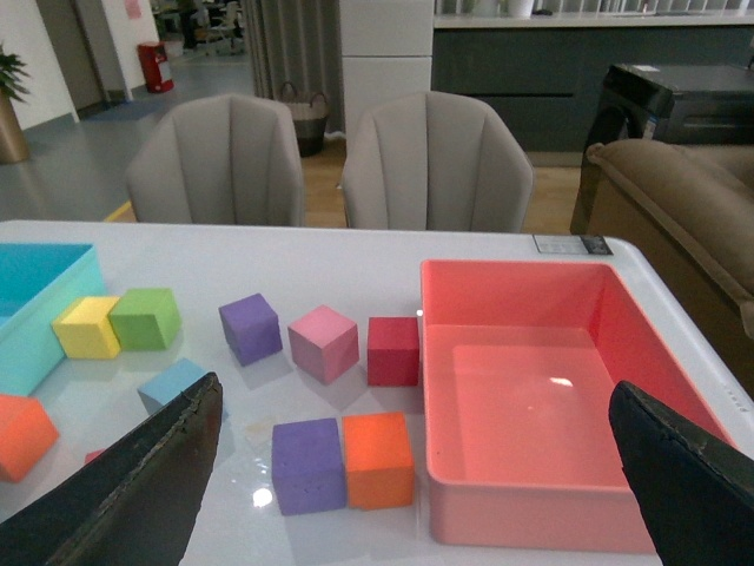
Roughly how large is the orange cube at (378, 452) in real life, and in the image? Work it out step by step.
Real size ~ 8.3 cm
Edges: (375, 415), (383, 507)
Size in the image = sqrt((383 - 375)**2 + (507 - 415)**2) = 92 px
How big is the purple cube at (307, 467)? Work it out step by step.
Real size ~ 8.2 cm
Edges: (301, 422), (313, 512)
Size in the image = sqrt((313 - 301)**2 + (512 - 422)**2) = 91 px
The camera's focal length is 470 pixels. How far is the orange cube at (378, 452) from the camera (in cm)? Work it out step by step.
Depth = focal length * real size / size in the image = 470 * 8.3 / 92 = 42.4 cm
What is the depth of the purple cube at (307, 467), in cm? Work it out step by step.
Depth = focal length * real size / size in the image = 470 * 8.2 / 91 = 42.4 cm
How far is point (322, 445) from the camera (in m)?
0.419
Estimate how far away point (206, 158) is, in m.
1.194
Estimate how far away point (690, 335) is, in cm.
64.5
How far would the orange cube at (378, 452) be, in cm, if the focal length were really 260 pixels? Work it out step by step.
Depth = focal length * real size / size in the image = 260 * 8.3 / 92 = 23.5 cm
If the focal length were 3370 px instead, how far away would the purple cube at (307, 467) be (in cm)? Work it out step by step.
Depth = focal length * real size / size in the image = 3370 * 8.2 / 91 = 303.7 cm
